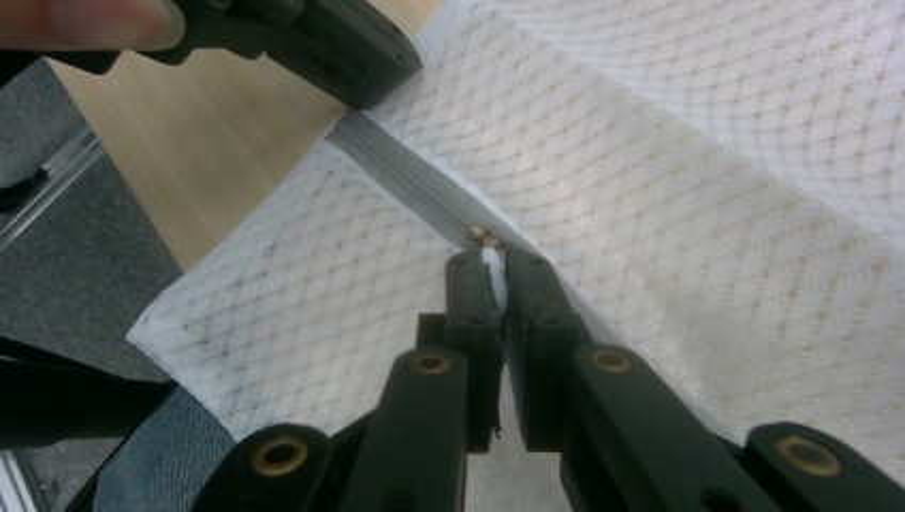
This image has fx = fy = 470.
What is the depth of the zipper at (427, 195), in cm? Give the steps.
Real size ~ 1.5 cm
Edge pixels: (415, 212), (445, 174)
Size in the image = sqrt((445 - 415)**2 + (212 - 174)**2) = 48 px
Depth = focal length * real size / size in the image = 470 * 1.5 / 48 = 14.7 cm
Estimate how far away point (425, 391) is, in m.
0.062
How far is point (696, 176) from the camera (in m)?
0.126
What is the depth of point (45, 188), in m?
1.052
